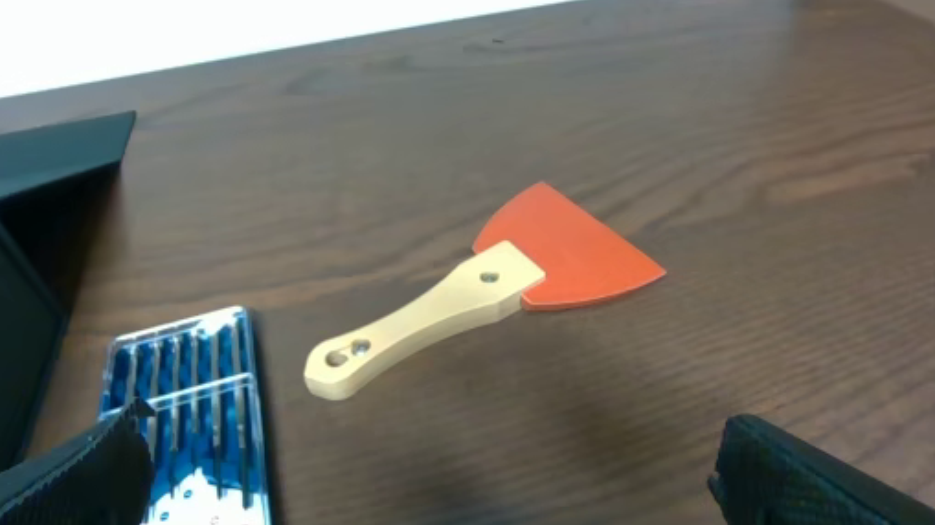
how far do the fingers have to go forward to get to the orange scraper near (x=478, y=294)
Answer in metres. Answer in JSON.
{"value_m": 0.193}
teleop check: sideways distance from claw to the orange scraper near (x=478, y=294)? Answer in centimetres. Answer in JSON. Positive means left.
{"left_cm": -2.4}
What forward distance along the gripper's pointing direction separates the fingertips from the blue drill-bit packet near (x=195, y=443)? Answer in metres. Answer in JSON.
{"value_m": 0.132}
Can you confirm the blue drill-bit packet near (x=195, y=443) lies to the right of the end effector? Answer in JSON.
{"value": false}
